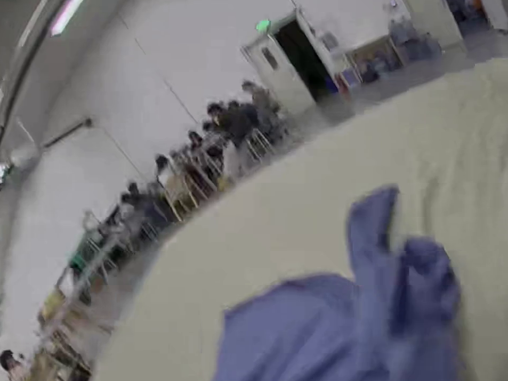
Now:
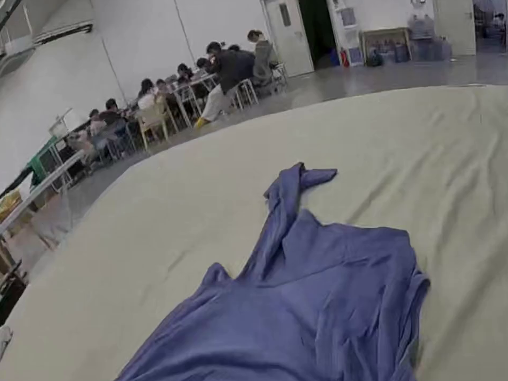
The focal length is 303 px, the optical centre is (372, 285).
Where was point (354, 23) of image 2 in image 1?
[337, 46]
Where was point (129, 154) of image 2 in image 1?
[165, 229]
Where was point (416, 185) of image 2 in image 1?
[468, 179]
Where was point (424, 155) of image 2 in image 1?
[463, 147]
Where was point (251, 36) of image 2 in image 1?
[246, 87]
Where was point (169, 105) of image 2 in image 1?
[189, 174]
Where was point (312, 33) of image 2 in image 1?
[301, 68]
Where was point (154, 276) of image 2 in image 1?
[215, 346]
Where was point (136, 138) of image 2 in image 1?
[167, 213]
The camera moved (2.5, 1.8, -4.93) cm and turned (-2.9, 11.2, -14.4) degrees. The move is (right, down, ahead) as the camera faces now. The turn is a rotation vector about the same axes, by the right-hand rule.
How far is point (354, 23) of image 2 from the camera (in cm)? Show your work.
In image 1: (337, 46)
Lens distortion: too large to triangulate
Depth by eye ≈ 472.5 cm
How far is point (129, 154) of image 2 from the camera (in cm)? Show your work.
In image 1: (165, 229)
Lens distortion: too large to triangulate
Depth by eye ≈ 431.6 cm
